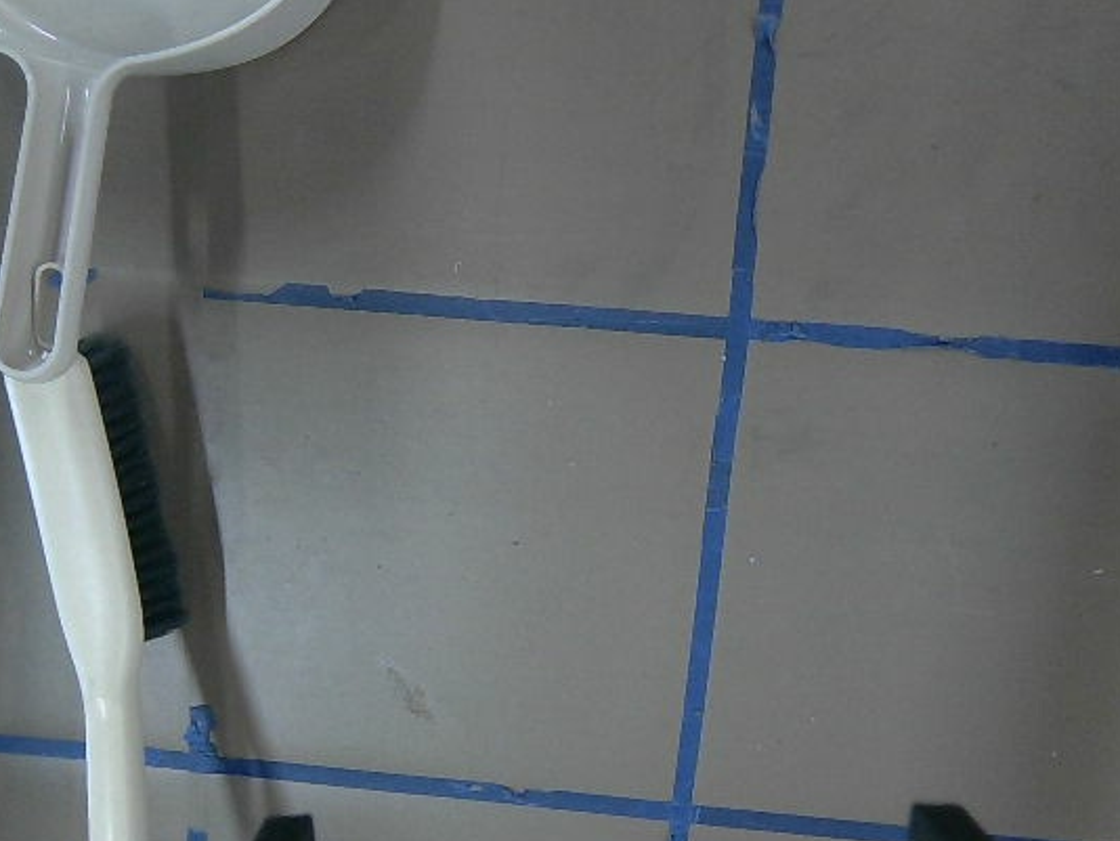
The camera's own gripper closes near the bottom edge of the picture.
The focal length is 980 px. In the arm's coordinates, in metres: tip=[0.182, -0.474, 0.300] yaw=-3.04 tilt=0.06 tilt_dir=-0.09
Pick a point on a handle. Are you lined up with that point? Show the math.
Handle: at (51, 221)
Where the gripper would land: (601, 540)
Gap right in the picture ≈ -0.215 m
Gap up in the picture ≈ 0.142 m
Picture right, in the arm's axes = (cos(yaw), sin(yaw)) = (cos(-3.04), sin(-3.04)) = (-0.995, -0.101)
Picture up, in the arm's axes = (-sin(yaw), cos(yaw)) = (0.101, -0.995)
Move = gap right · picture right + gap up · picture up = -0.215 · (-0.995, -0.101) + 0.142 · (0.101, -0.995) = (0.228, -0.120) m
New position = tip + move = (0.182, -0.474) + (0.228, -0.120) = (0.410, -0.594) m
Distance to move = √(0.228² + (-0.120)²) = 0.258 m
Lined up (within 0.02 m)? 0.258 ≥ 0.02, so no
